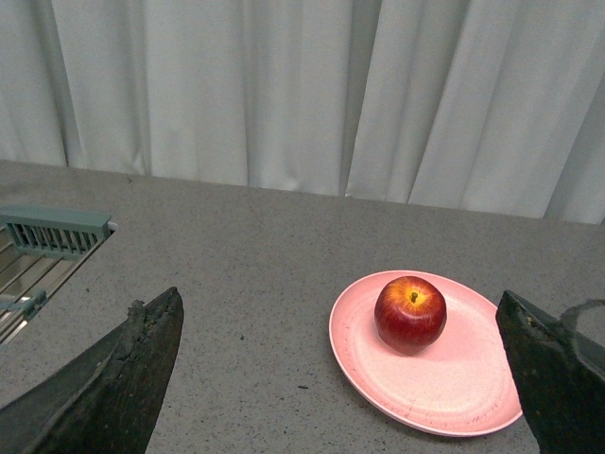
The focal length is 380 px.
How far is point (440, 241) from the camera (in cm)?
64.6
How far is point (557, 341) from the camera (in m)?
0.078
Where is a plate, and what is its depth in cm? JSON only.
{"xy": [452, 390], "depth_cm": 39.8}
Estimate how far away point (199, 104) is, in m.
0.697
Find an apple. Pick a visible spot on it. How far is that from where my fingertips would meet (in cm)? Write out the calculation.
Where the fingertips would meet: pixel (340, 301), depth ~ 10.2 cm
Apple: pixel (410, 314), depth ~ 40.1 cm
Ahead = object depth - fingertip depth = 40.1 - 10.2 = 29.9 cm
Right of the fingertips ~ 10.5 cm
Down from the fingertips ~ 6.9 cm
Distance = sqrt(ahead**2 + right**2 + down**2) = sqrt(29.9**2 + 10.5**2 + 6.9**2) = 32.4 cm
